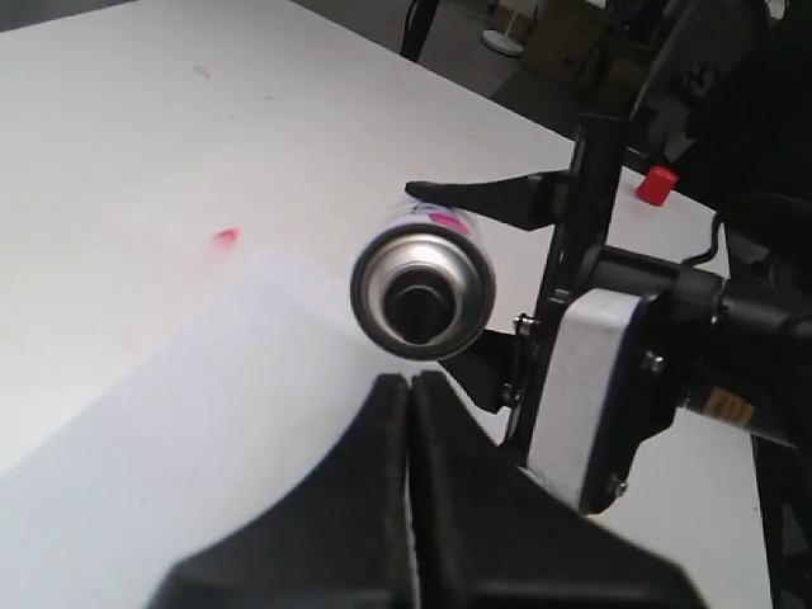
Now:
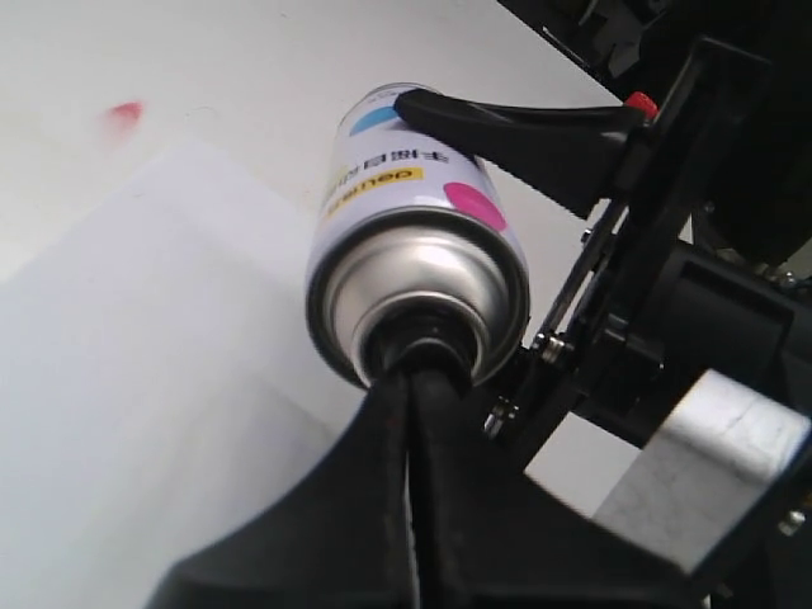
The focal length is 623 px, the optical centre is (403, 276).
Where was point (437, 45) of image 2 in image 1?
[463, 154]
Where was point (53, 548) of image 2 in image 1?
[198, 527]
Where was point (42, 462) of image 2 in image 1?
[186, 470]
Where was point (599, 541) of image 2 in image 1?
on the gripper
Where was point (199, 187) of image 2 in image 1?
[281, 280]
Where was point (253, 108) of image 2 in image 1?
[317, 221]
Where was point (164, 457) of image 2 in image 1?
[269, 466]
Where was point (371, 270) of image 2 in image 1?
[377, 277]
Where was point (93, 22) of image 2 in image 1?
[199, 179]
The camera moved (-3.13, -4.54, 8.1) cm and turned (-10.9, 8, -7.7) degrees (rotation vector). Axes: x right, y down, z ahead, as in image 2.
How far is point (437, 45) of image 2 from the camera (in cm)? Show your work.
Match in image 1: (463, 154)
Lens distortion: small
Corrected for the turn = (463, 154) rotated by (10.9, -8, 7.7) degrees = (402, 30)
Disparity in x = 402 - 437 = -35 px
Pixels from centre = 402 - 403 = -1 px
Depth = (focal length * move right - pixels from centre * move ahead) / disparity = (623 * (-3.13) - (-1) * 8.1) / (-35) = (-1949.99 - (-8.1)) / (-35) = -1941.89 / (-35) = 55.5 cm
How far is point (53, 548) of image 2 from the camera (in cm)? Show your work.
Match in image 1: (198, 527)
Lens distortion: small
Corrected for the turn = (198, 527) rotated by (10.9, -8, 7.7) degrees = (86, 373)
Disparity in y = 373 - 548 = -175 px
Pixels from centre = 373 - 276 = 97 px
Depth = (focal length * move down - pixels from centre * move ahead) / disparity = (623 * (-4.54) - 97 * 8.1) / (-175) = (-2828.42 - 785.7) / (-175) = -3614.12 / (-175) = 20.7 cm
